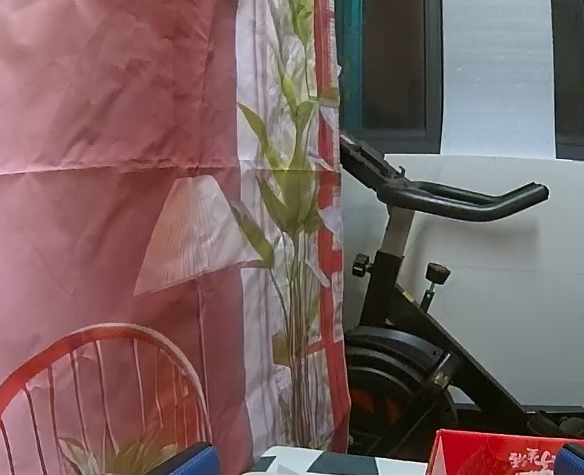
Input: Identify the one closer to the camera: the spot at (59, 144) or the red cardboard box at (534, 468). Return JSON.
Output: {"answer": "spot at (59, 144)"}
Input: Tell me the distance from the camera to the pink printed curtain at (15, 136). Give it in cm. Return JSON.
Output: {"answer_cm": 36}
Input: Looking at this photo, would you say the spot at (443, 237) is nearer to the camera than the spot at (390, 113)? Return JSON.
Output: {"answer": true}
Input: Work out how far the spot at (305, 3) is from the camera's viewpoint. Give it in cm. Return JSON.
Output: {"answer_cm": 86}
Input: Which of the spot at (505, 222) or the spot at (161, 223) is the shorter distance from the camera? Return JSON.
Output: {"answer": "spot at (161, 223)"}
